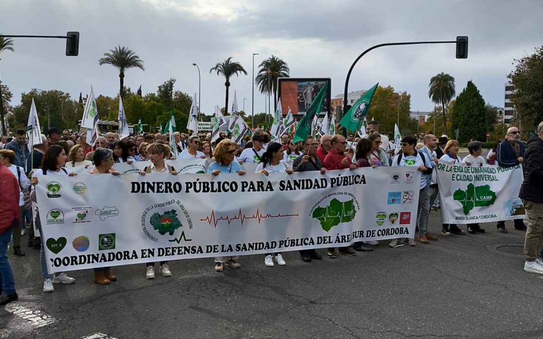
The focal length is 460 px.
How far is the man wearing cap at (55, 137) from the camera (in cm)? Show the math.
Endpoints: (54, 127), (54, 144)
True span ≈ 32.6 cm
Span in pixels = 144 − 127 = 17 px
Depth = focal length × true span ÷ span in pixels = 460 × 32.6 ÷ 17 = 882.1 cm
